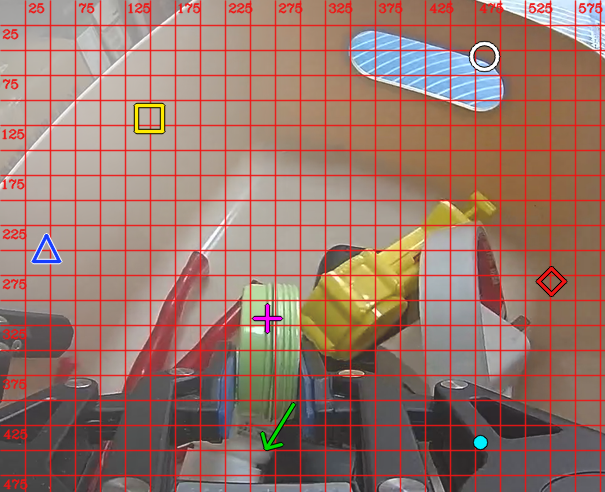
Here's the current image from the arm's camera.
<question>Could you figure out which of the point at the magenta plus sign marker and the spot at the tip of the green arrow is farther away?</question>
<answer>the spot at the tip of the green arrow</answer>
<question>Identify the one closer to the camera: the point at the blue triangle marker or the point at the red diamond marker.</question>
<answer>the point at the blue triangle marker</answer>
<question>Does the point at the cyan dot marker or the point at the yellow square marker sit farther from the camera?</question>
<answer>the point at the yellow square marker</answer>
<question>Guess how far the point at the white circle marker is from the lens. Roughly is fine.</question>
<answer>20 cm</answer>
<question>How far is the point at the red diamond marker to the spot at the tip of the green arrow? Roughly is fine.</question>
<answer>15 cm</answer>
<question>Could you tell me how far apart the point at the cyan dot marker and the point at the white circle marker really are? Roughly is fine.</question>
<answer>18 cm</answer>
